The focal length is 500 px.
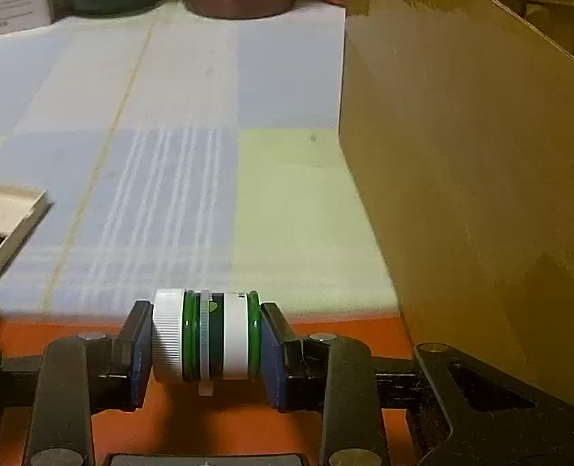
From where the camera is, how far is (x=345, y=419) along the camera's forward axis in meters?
0.072

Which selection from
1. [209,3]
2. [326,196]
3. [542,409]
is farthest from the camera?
[209,3]

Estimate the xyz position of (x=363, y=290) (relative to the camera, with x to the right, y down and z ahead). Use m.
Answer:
(0.032, 0.024, 0.209)

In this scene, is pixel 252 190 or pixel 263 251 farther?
pixel 252 190

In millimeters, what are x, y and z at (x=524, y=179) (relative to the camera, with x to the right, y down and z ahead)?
(51, -10, 100)

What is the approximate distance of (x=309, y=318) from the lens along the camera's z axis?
0.650 ft

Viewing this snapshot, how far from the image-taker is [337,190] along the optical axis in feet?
0.831

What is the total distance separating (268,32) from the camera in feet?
1.301

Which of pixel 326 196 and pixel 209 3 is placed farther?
pixel 209 3

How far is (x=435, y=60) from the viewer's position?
136 millimetres

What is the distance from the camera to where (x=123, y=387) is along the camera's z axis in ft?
0.297

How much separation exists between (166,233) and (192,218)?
0.59 inches

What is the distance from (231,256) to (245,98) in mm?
136

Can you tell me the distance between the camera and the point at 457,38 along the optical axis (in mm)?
120

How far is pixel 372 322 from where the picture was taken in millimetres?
199

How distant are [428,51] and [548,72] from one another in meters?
0.061

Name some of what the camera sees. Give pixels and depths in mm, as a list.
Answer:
- small green-and-white spool (207, 335): 124 mm
- cardboard box (513, 158): 103 mm

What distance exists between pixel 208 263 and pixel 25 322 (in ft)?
0.265
